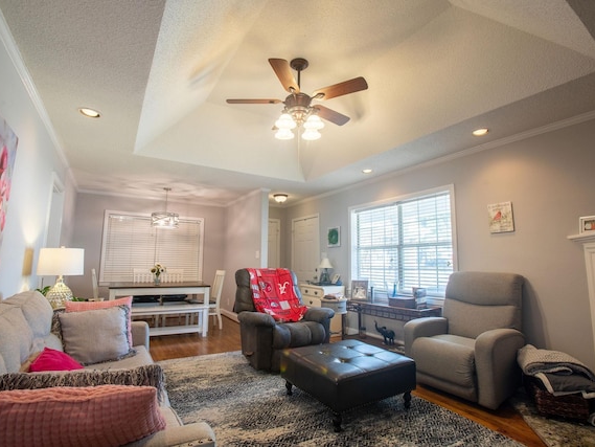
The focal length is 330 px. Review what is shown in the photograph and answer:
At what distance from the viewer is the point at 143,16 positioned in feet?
5.81

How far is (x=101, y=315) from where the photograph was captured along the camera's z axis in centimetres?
246

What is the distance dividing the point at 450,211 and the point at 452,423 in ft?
7.93

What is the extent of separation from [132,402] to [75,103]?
9.06 ft

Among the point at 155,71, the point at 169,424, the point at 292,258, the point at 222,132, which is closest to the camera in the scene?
the point at 169,424

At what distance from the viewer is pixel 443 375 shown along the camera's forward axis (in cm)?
276

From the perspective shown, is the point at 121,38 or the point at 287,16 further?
the point at 287,16

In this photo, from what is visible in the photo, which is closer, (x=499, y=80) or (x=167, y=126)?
(x=499, y=80)

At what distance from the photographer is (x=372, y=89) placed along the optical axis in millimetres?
3505

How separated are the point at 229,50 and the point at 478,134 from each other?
2570 millimetres

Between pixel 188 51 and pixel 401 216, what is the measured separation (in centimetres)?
340

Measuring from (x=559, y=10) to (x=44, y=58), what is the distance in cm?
321

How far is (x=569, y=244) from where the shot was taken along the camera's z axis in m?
2.93

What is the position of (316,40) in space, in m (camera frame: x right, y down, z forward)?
(0.17, -1.61, 2.89)

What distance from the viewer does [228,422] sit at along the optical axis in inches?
92.6

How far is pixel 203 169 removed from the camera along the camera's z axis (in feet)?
15.1

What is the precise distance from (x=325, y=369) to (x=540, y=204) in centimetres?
262

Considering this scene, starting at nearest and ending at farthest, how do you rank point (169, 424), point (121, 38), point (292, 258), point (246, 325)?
1. point (169, 424)
2. point (121, 38)
3. point (246, 325)
4. point (292, 258)

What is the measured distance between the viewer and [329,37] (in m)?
2.85

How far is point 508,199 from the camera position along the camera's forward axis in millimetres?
3416

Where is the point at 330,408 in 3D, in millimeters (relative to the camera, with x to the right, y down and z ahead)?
(229, 1255, 2224)

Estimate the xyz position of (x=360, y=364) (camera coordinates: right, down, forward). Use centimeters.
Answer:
(47, 105, 244)

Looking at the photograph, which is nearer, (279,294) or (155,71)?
(155,71)
